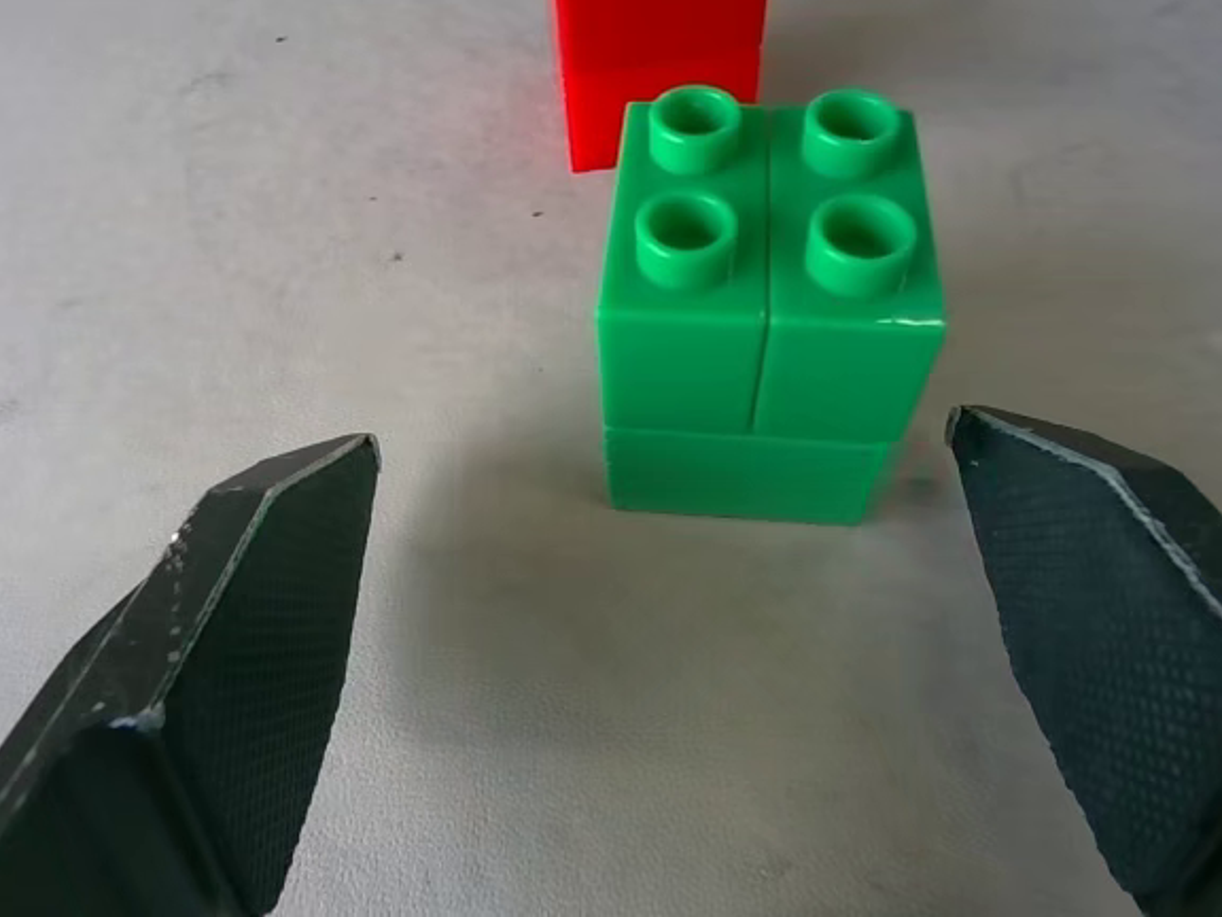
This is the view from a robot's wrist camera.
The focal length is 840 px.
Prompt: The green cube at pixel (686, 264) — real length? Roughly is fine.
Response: Approximately 37 mm

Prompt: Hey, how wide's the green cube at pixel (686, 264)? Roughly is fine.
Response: Approximately 15 mm

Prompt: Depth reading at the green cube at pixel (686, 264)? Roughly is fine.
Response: Approximately 76 mm

